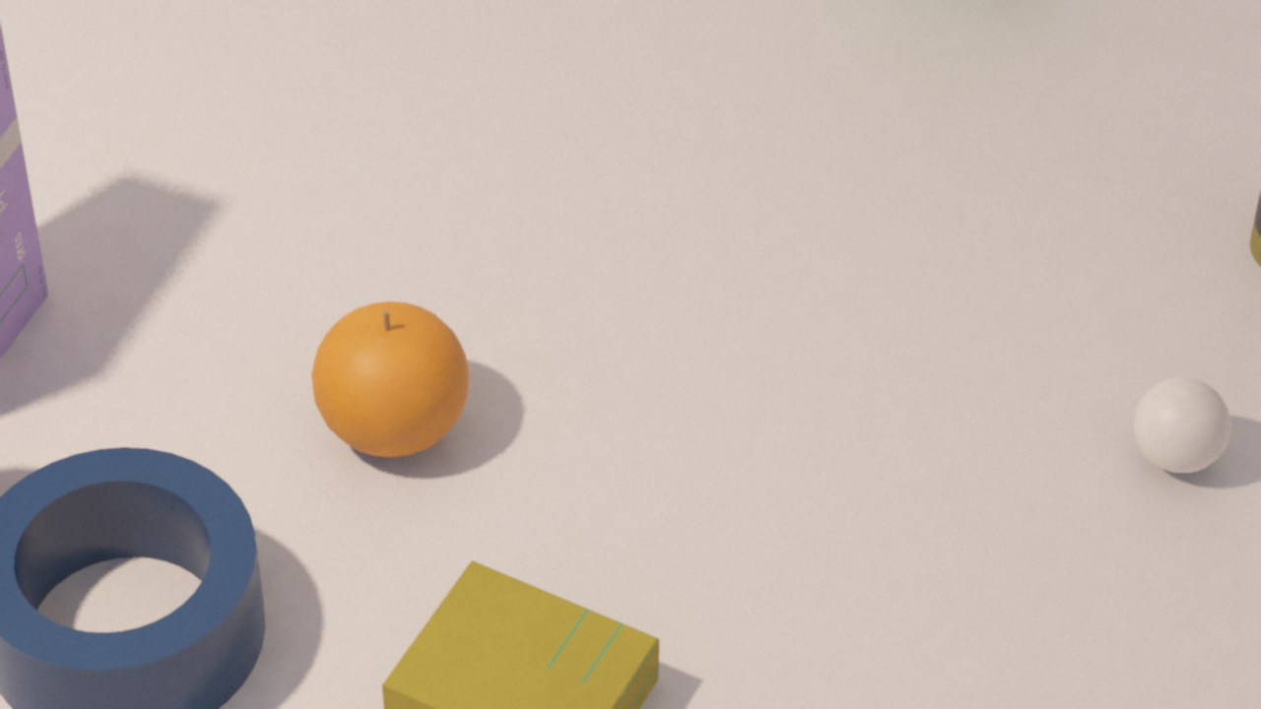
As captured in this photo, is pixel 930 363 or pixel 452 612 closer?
pixel 452 612

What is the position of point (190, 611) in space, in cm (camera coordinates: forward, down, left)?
(123.0, 9.8, 16.8)

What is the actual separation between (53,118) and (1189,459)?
545 millimetres

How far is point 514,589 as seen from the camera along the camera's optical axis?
1.265 meters

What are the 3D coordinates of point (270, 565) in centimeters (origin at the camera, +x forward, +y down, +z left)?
(130.8, 8.6, 14.6)

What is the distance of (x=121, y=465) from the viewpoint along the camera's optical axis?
4.199 feet

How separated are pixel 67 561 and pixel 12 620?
0.073 metres

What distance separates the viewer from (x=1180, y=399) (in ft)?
4.336

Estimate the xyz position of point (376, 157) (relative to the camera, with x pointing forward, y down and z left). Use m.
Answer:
(1.472, -0.090, 0.116)

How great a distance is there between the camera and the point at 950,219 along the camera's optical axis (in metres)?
1.448

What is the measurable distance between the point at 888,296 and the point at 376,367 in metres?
0.244

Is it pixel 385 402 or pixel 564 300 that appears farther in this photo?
pixel 564 300

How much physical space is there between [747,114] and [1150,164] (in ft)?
0.612

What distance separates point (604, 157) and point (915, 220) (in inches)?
5.74

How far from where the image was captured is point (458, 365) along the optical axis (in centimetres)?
132.4

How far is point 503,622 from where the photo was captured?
1.254m

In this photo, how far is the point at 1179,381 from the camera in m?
1.330

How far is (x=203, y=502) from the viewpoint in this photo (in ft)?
4.157

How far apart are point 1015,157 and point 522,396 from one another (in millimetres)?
268

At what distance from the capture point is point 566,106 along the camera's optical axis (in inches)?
58.89
